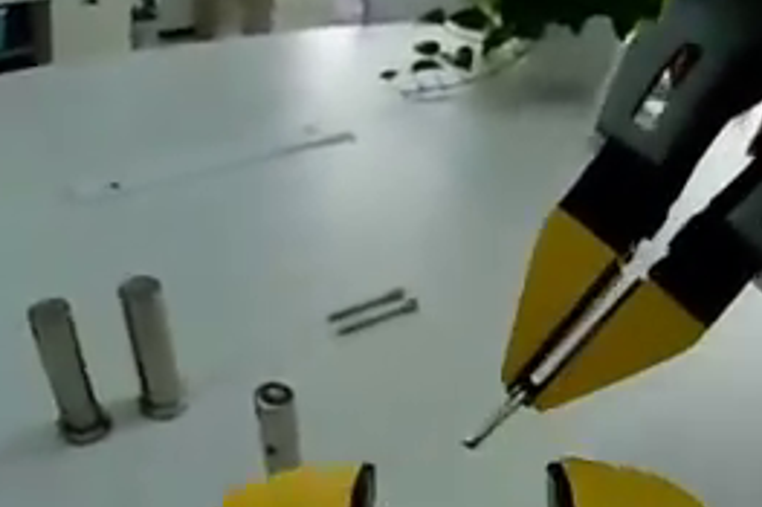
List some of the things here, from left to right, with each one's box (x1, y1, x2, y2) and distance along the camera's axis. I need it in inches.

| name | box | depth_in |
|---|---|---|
| silver metal cylinder | [29, 298, 113, 443] | 8.7 |
| silver metal cylinder | [119, 275, 185, 420] | 8.9 |
| silver metal cylinder | [255, 382, 301, 475] | 7.4 |

